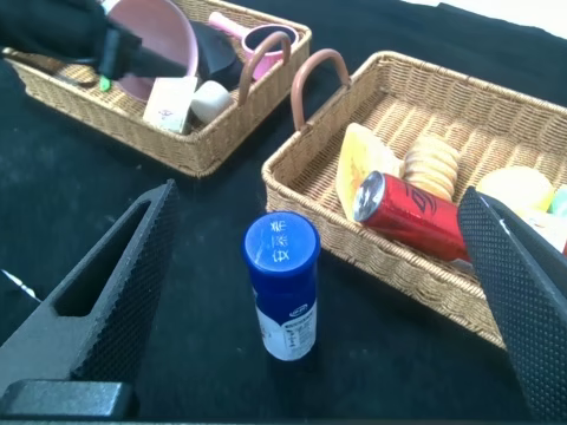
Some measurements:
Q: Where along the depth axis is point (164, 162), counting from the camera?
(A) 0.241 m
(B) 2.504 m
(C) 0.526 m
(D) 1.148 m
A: (C)
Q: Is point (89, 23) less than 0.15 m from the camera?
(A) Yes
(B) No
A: (B)
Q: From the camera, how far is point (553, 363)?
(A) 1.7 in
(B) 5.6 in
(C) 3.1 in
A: (C)
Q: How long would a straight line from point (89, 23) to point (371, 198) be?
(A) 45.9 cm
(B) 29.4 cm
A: (B)
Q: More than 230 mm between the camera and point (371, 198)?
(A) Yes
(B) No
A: (A)
